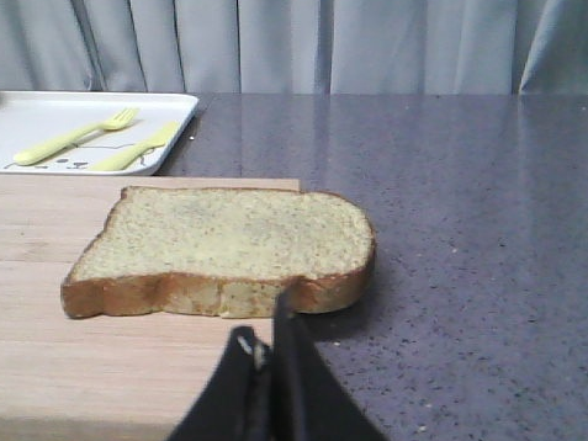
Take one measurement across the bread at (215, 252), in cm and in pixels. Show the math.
Physical size ≈ 13.9 cm
Opposite edges: (83, 252), (374, 252)
Size in the image = 374 - 83 = 291 px
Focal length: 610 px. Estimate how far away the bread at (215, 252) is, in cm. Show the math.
Depth = focal length · physical size / size in the image = 610 · 13.9 / 291 = 29.1 cm
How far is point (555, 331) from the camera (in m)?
0.285
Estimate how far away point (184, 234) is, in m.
0.311
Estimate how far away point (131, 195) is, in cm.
35.7
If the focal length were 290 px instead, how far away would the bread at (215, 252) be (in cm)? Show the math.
Depth = focal length · physical size / size in the image = 290 · 13.9 / 291 = 13.9 cm
